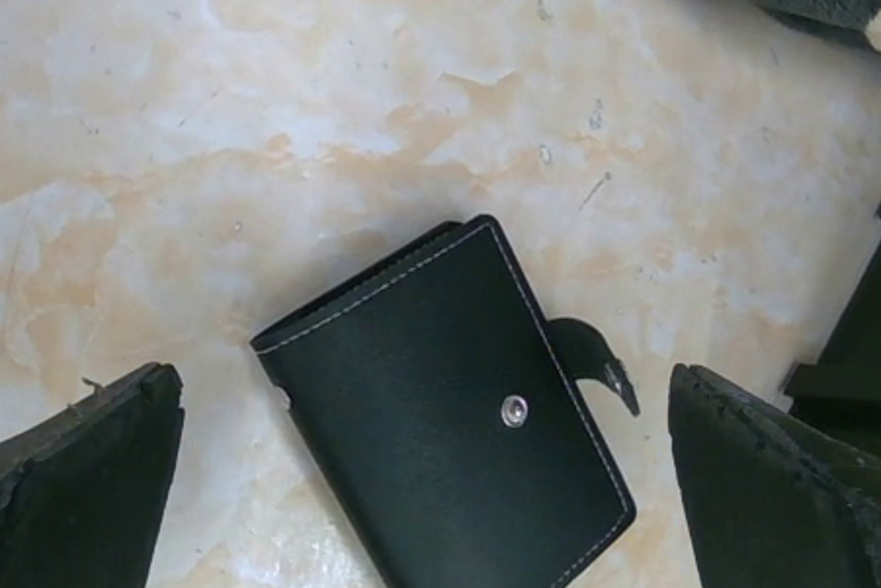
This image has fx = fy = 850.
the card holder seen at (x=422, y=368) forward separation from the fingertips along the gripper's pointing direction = 4.4 centimeters
